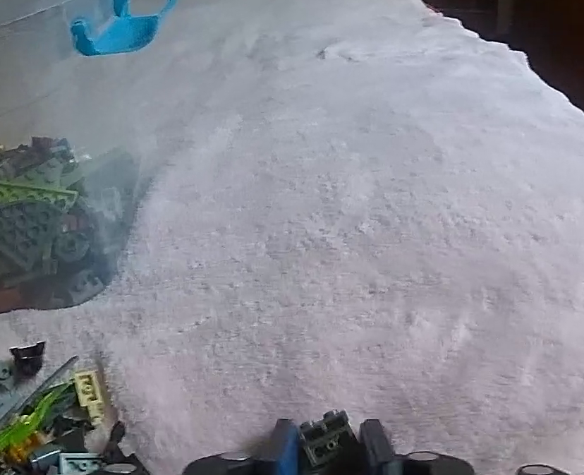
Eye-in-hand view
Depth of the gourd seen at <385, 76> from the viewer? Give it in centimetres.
I can't see the gourd here.
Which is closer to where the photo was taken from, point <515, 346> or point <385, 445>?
point <385, 445>
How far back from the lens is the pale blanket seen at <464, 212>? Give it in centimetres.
around 25.5 cm
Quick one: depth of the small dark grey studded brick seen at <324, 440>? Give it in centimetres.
around 13.9 cm
